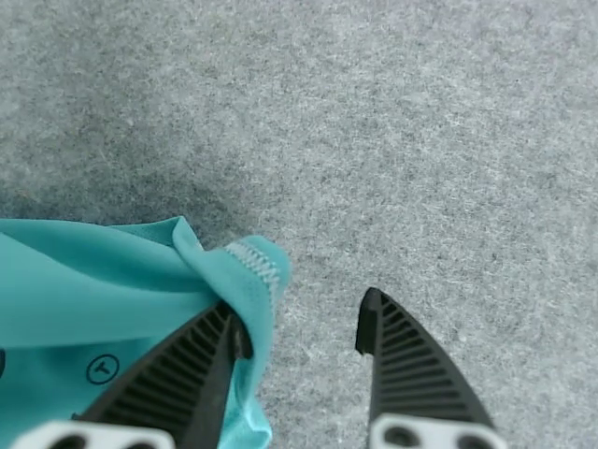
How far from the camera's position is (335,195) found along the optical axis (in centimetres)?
21.5

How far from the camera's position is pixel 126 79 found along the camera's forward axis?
229 mm

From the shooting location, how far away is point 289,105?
0.229 m

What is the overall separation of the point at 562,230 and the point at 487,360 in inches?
3.14

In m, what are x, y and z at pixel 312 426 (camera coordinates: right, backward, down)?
(0.009, -0.190, 0.091)

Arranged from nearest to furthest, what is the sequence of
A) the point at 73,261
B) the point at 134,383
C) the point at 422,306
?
the point at 134,383 → the point at 73,261 → the point at 422,306

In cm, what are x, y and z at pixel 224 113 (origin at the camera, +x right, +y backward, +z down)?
(-3.6, -22.5, -5.7)

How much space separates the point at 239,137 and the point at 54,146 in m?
0.091

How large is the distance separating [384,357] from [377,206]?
0.417 feet

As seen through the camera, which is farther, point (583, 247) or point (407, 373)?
point (583, 247)

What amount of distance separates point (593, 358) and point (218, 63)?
244 mm

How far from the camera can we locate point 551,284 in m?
0.214

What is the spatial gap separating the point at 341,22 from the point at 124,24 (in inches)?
4.79

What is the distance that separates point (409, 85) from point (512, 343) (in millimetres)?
144

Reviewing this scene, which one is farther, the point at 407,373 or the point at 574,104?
the point at 574,104

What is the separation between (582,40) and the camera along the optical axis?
0.254 meters

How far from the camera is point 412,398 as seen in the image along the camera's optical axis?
0.277 feet

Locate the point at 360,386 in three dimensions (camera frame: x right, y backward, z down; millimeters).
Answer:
(31, -195, 76)

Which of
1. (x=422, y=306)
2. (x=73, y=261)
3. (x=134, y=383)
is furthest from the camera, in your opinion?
(x=422, y=306)

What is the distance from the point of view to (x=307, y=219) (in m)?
0.211

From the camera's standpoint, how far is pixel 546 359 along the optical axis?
0.671ft

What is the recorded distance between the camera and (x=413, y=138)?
0.228m

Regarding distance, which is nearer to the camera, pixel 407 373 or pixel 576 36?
pixel 407 373
